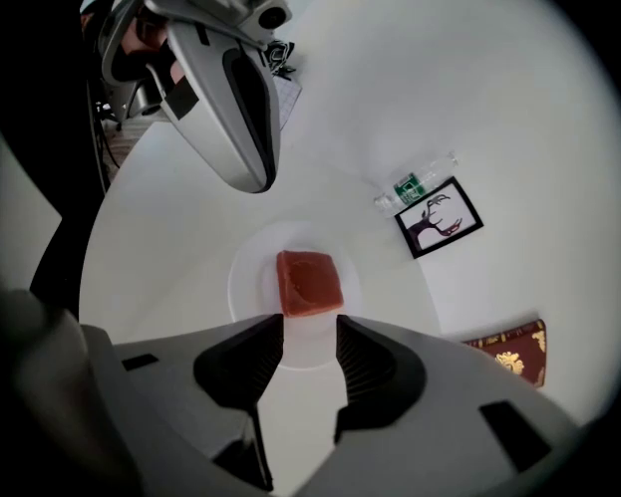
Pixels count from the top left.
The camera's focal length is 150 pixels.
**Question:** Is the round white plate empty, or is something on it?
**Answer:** Something is on it

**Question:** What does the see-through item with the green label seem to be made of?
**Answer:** Clear plastic

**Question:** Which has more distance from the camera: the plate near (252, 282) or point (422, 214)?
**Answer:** Point (422, 214)

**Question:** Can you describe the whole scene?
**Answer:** A reddish block sits on a white plate on a white table, with gripper jaws at the bottom of the view and another gripper at the upper left. To the right are a clear item with a green label, a black-framed picture of a hand and branch-like shapes, and a dark red object with gold decoration.

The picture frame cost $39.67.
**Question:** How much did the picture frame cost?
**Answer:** $39.67

